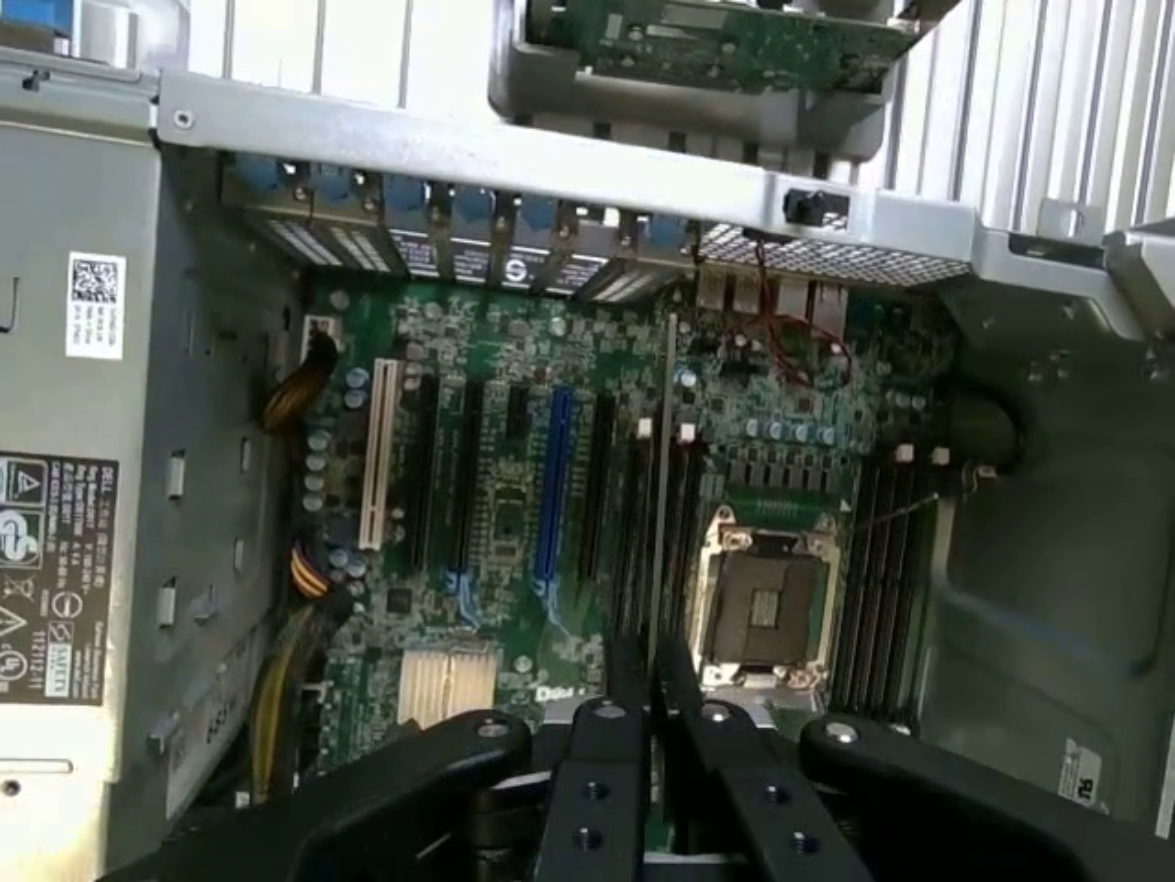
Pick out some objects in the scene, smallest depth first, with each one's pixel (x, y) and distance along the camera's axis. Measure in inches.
1. yellow black cable bundle: [276, 734]; 10.4 in
2. yellow black cable bundle: [285, 408]; 10.5 in
3. yellow black cable bundle: [311, 583]; 11.9 in
4. green circuit board: [731, 46]; 12.3 in
5. white expansion slot: [388, 373]; 12.8 in
6. black RAM slot: [425, 452]; 13.3 in
7. black RAM slot: [518, 395]; 13.4 in
8. black RAM slot: [465, 478]; 13.6 in
9. blue expansion slot: [559, 447]; 13.6 in
10. black RAM slot: [604, 412]; 13.7 in
11. green motherboard: [500, 484]; 13.8 in
12. red wire: [786, 366]; 14.4 in

